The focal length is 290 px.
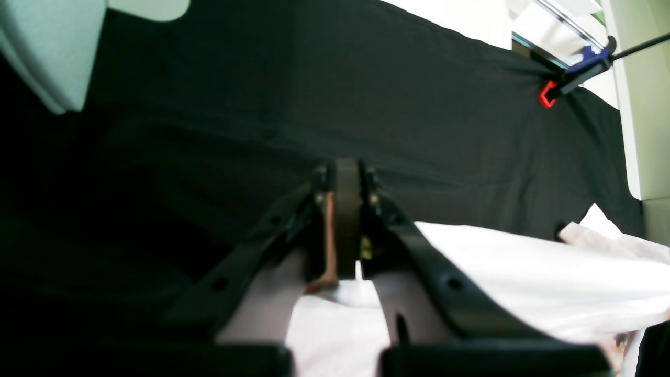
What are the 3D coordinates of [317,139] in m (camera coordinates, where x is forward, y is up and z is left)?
(0.302, 0.056, 0.025)

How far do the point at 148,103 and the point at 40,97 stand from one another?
0.240 ft

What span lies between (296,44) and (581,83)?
50.3 centimetres

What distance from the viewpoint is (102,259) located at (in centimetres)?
21.5

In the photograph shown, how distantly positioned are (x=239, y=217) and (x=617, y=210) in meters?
0.65

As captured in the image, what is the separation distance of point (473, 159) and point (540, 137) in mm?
161

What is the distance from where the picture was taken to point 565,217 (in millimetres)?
455

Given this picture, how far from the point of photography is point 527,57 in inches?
18.80

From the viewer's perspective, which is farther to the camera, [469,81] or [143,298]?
[469,81]

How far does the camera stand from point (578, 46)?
52.4 centimetres

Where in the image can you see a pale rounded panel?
(47, 47)

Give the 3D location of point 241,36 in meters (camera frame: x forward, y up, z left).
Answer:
(0.293, 0.160, 0.103)

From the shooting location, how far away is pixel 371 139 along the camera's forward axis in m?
0.33

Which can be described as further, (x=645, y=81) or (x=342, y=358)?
(x=645, y=81)

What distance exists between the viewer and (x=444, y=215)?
0.36 metres

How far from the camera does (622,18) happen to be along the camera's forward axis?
0.61 m

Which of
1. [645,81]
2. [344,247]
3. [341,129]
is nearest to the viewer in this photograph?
[344,247]

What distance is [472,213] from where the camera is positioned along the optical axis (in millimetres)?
381
